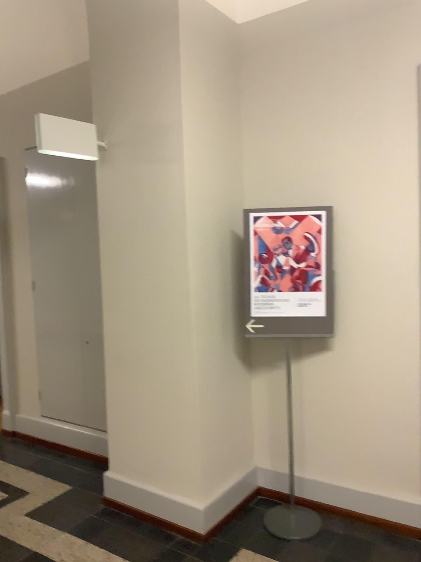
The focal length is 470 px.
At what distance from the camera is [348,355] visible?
8.89 ft

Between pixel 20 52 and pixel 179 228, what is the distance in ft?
8.62

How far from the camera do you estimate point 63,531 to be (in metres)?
2.71

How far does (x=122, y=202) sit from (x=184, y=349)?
0.94m

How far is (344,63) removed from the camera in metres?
2.62

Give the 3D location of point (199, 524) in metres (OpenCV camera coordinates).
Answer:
(-0.06, 1.37, 2.58)

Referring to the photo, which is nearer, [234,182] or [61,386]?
[234,182]

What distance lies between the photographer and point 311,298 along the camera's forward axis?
2.64 meters

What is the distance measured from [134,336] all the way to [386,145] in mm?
1788

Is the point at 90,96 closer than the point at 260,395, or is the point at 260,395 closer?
the point at 260,395

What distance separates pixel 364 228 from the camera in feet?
8.59

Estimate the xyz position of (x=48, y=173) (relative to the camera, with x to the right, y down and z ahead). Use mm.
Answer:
(-1335, -838, 3879)

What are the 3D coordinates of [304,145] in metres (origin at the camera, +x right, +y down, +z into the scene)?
(0.57, -0.77, 2.78)

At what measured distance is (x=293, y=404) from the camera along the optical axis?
2934 mm

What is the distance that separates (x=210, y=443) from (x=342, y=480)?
0.83 m

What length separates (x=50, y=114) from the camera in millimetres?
3834

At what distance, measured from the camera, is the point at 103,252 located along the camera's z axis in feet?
9.73

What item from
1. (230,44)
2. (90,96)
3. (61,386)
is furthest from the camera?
(61,386)

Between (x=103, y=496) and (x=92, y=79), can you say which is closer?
(x=103, y=496)

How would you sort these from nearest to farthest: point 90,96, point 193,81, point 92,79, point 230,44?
point 193,81 < point 230,44 < point 92,79 < point 90,96

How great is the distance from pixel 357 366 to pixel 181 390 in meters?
1.01

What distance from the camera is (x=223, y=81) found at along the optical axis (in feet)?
9.18

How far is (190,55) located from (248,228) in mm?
979
